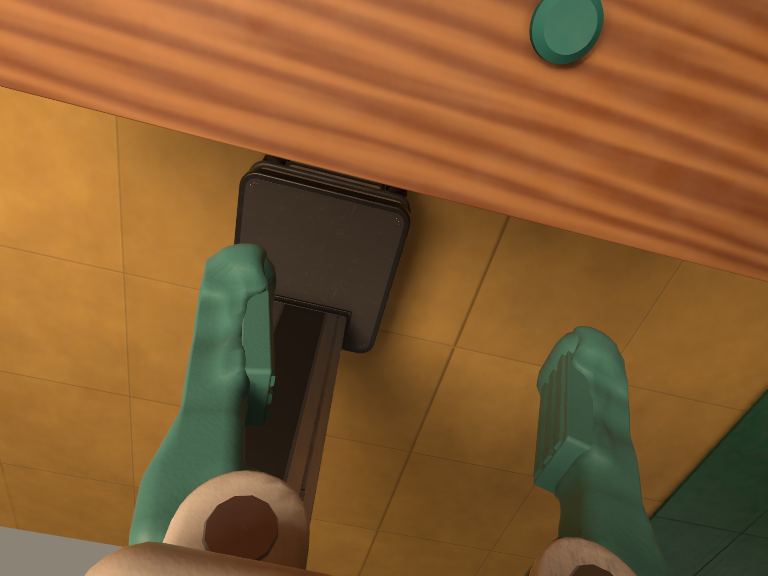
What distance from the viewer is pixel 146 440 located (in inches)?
73.12

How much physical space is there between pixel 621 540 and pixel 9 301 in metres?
1.939

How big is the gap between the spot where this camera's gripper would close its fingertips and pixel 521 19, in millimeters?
390

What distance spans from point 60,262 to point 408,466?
4.747 feet

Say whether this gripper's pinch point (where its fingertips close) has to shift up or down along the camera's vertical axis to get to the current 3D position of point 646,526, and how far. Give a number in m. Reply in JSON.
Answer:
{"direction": "down", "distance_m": 0.032}

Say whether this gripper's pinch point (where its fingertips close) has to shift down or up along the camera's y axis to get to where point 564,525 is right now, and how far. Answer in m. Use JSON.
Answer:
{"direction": "down", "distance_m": 0.035}

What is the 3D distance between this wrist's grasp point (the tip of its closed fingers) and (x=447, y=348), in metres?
1.477

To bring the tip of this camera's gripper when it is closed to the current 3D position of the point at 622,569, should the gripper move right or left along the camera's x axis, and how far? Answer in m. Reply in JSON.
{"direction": "right", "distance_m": 0.027}

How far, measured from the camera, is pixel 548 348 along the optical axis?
155.7 centimetres

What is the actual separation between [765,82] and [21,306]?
1934mm

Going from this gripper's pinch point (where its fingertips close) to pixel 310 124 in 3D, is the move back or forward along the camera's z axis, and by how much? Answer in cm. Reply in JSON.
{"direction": "forward", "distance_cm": 33.4}

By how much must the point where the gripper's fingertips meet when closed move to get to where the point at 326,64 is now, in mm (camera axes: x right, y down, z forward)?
(-61, -216, 306)

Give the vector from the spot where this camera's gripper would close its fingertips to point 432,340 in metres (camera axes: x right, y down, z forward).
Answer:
(0.156, 0.169, 1.433)

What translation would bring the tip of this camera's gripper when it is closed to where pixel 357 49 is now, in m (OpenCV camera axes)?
(-0.032, -0.226, 0.299)

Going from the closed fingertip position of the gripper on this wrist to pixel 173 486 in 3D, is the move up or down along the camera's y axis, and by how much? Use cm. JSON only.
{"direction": "down", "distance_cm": 1.9}

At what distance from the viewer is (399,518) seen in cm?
206.8

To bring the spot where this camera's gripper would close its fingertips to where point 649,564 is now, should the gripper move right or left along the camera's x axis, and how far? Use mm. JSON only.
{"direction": "right", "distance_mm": 33}

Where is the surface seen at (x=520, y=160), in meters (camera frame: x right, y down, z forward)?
(0.138, -0.129, 0.468)

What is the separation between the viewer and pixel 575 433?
3.55 inches

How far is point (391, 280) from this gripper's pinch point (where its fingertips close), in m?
1.038
